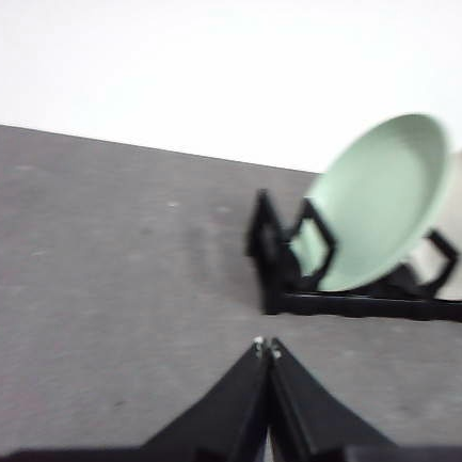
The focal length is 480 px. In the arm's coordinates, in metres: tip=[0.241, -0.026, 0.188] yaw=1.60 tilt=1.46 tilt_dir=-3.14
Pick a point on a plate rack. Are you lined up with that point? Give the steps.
Plate rack: at (419, 308)
Going straight down, the gripper lands: below the picture
Gap right in the picture ≈ 0.195 m
Gap up in the picture ≈ 0.313 m
Picture right, in the arm's axes = (cos(yaw), sin(yaw)) = (cos(1.60), sin(1.60)) = (-0.029, 1.000)
Picture up, in the arm's axes = (-sin(yaw), cos(yaw)) = (-1.000, -0.029)
Move = gap right × picture right + gap up × picture up = 0.195 × (-0.029, 1.000) + 0.313 × (-1.000, -0.029) = (-0.319, 0.186) m
Goal = tip + move = (0.241, -0.026) + (-0.319, 0.186) = (-0.078, 0.160) m
Length of the move = √((-0.319)² + 0.186²) = 0.369 m
Lined up (within 0.02 m)? 0.369 ≥ 0.02, so no
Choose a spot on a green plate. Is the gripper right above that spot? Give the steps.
Green plate: at (382, 201)
Going straight down, the gripper lands: below the picture
Gap right in the picture ≈ 0.134 m
Gap up in the picture ≈ 0.355 m
Picture right, in the arm's axes = (cos(yaw), sin(yaw)) = (cos(1.60), sin(1.60)) = (-0.029, 1.000)
Picture up, in the arm's axes = (-sin(yaw), cos(yaw)) = (-1.000, -0.029)
Move = gap right × picture right + gap up × picture up = 0.134 × (-0.029, 1.000) + 0.355 × (-1.000, -0.029) = (-0.359, 0.124) m
Goal = tip + move = (0.241, -0.026) + (-0.359, 0.124) = (-0.118, 0.098) m
Length of the move = √((-0.359)² + 0.124²) = 0.380 m
Lined up (within 0.02 m)? 0.380 ≥ 0.02, so no
